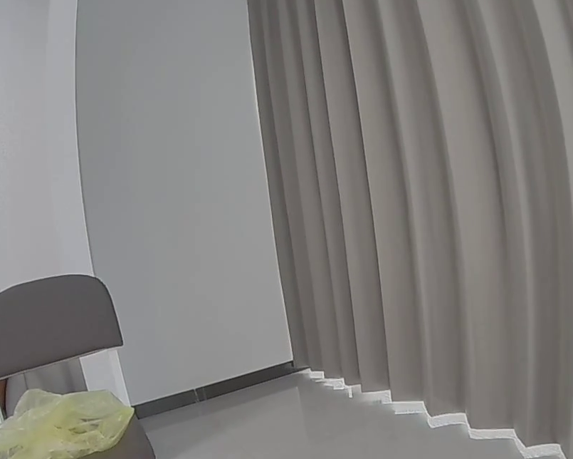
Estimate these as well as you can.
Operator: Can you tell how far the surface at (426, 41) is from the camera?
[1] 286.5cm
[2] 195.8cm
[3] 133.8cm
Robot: [3]
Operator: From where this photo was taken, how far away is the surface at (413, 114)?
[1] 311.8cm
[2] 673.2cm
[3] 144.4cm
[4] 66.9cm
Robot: [3]
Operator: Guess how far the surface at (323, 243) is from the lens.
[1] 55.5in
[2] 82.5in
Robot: [2]
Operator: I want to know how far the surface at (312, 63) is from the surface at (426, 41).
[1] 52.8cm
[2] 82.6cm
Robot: [2]
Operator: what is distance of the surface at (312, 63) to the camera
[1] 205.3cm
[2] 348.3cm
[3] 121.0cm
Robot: [1]
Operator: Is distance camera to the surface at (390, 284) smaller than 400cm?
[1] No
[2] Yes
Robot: [2]
